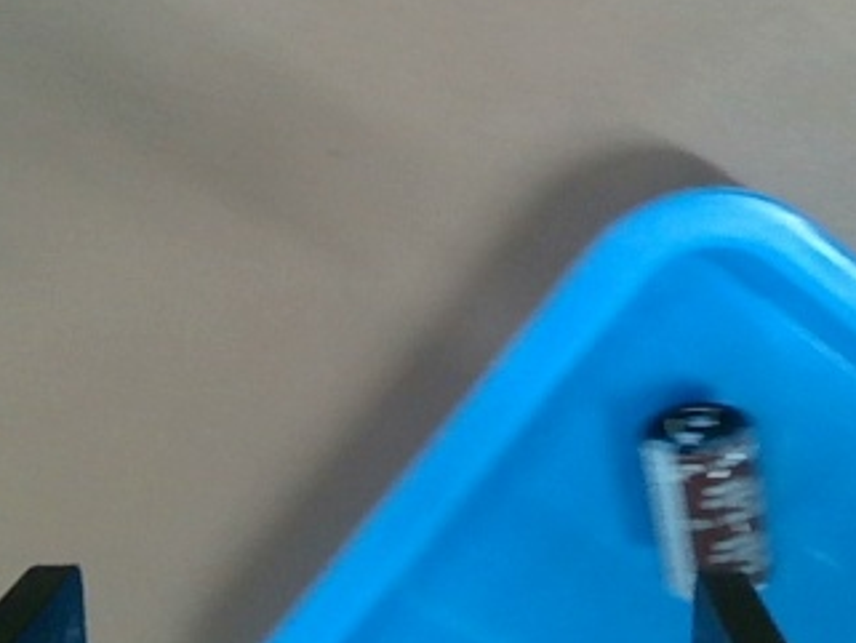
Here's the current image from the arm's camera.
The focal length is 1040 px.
### Sideways direction to move the gripper toward the electrolytic capacitor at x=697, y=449?
right

### Will the fingertips stop short of the electrolytic capacitor if the gripper is pushed forward 20 cm?
no

